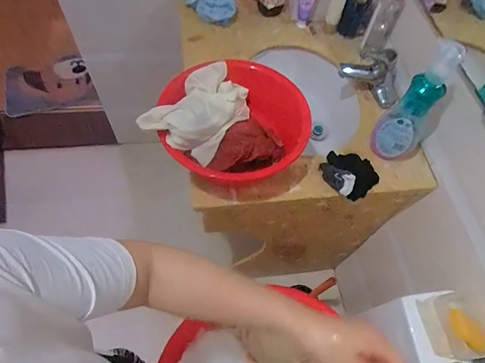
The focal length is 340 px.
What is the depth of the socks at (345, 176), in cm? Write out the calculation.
Endpoints: (327, 155), (369, 190)
True size ≈ 12.6 cm
Size in the image = √((369 − 327)² + (190 − 155)²) = 55 px
Depth = focal length × true size ÷ size in the image = 340 × 12.6 ÷ 55 = 77.9 cm
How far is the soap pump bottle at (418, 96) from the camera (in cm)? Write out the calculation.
Endpoints: (463, 46), (378, 156)
True size ≈ 29.6 cm
Size in the image = √((463 − 378)² + (156 − 46)²) = 139 px
Depth = focal length × true size ÷ size in the image = 340 × 29.6 ÷ 139 = 72.4 cm
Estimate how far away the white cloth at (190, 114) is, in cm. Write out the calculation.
Endpoints: (142, 129), (224, 61)
True size ≈ 22.3 cm
Size in the image = √((224 − 142)² + (129 − 61)²) = 107 px
Depth = focal length × true size ÷ size in the image = 340 × 22.3 ÷ 107 = 70.9 cm
